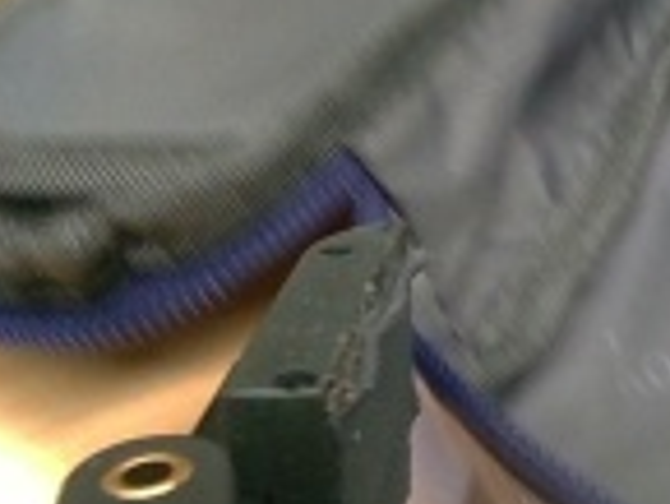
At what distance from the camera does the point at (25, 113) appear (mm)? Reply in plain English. The distance from the camera to the point at (25, 113) comes out to 160 mm.
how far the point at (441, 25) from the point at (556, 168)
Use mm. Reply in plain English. The distance from the point at (441, 25) to the point at (556, 168) is 32 mm.
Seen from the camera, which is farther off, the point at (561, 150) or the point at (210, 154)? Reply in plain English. Between the point at (561, 150) and the point at (210, 154), the one lying at greater depth is the point at (561, 150).
